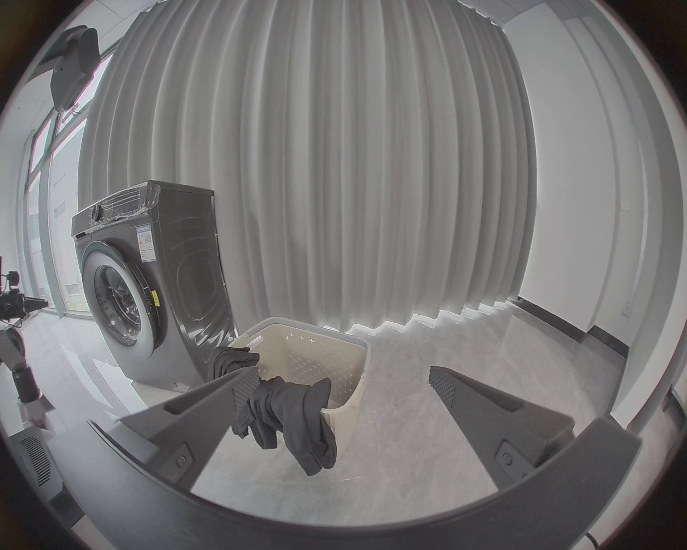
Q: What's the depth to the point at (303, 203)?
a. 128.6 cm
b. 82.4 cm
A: b. 82.4 cm
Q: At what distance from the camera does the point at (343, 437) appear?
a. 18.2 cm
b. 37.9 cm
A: b. 37.9 cm
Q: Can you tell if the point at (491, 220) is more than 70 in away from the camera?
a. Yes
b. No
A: b. No
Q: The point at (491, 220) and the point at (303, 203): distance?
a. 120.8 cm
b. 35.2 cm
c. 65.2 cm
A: a. 120.8 cm
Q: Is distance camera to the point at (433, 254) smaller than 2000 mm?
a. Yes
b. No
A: a. Yes
